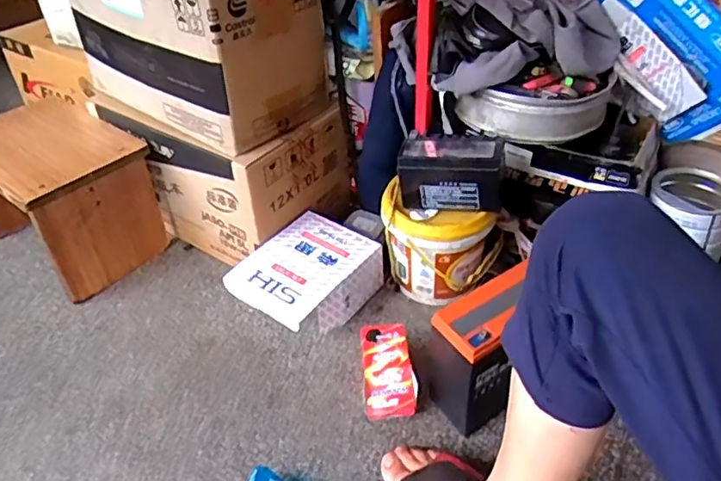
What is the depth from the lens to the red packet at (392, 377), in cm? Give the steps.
Edges: (384, 324), (393, 418)
Real size across the line of sight: about 13.0 cm
Size in the image = sqrt((393 - 384)^2 + (418 - 324)^2) = 94 px
Focal length: about 580 px
Distance from the camera = focal length * real size / size in the image = 580 * 13.0 / 94 = 80.2 cm
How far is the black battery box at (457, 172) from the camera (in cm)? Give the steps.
Edges: (396, 170), (503, 170)
Real size across the line of sight: about 16.1 cm
Size in the image = 503 - 396 = 107 px
Distance from the camera = focal length * real size / size in the image = 580 * 16.1 / 107 = 87.3 cm
